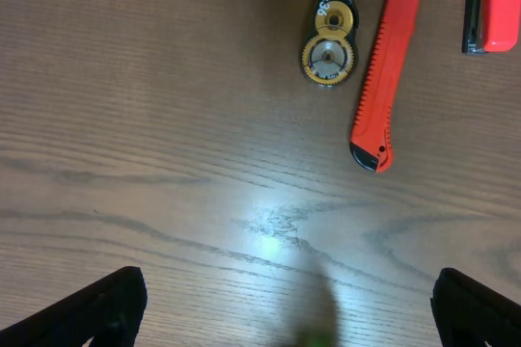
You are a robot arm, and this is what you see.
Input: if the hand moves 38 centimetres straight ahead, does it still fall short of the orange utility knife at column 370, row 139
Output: No
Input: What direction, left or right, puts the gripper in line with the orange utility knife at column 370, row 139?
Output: right
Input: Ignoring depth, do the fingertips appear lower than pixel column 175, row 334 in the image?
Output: No
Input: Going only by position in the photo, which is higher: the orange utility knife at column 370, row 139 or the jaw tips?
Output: The orange utility knife at column 370, row 139
